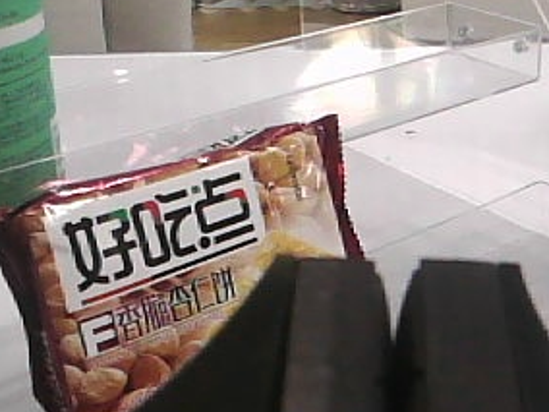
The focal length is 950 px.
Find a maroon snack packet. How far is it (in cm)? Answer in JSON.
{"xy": [128, 265], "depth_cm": 33.4}
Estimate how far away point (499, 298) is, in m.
0.105
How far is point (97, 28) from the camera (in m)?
1.690
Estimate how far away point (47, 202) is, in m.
0.324
